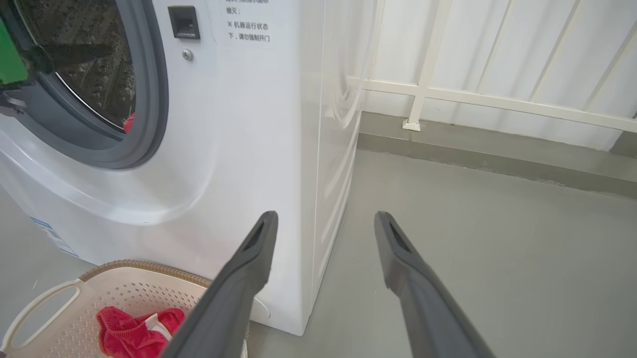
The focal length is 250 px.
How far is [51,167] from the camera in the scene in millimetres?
367

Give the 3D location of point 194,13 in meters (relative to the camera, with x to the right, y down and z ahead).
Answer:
(-0.091, -0.138, 0.176)

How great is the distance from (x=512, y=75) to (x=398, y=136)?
0.510 meters

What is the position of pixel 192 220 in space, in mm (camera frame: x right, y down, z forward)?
(-154, 26, 302)

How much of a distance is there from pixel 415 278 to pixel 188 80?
23.6 centimetres

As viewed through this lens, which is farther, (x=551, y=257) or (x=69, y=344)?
(x=551, y=257)

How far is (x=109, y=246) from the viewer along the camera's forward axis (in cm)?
43.6

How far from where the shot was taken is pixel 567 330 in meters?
0.479

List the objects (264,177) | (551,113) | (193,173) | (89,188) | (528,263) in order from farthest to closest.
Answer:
(551,113) > (528,263) > (89,188) > (193,173) > (264,177)

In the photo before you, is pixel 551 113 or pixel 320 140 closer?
pixel 320 140

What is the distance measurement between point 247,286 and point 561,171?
4.081 feet

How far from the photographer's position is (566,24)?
0.761 metres

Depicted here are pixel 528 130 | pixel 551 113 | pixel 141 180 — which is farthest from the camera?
pixel 528 130

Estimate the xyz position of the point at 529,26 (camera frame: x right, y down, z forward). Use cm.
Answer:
(78.2, -63.8, 84.5)

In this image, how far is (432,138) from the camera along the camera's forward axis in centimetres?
101.7

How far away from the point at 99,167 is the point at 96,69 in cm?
34.8

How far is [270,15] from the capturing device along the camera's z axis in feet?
0.484

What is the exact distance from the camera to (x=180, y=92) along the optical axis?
221mm

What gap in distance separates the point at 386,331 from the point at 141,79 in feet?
1.769

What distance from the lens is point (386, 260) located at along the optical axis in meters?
0.090

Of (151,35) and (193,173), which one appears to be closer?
(151,35)

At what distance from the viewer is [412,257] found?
8.1cm

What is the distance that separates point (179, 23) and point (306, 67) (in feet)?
0.353
